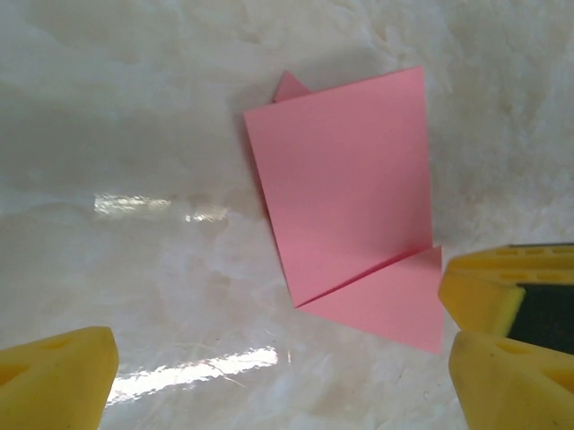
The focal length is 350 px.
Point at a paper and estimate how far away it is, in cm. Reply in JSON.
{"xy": [342, 154], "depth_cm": 17.6}
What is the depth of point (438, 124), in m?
0.234
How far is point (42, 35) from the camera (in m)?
0.115
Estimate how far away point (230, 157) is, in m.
0.154
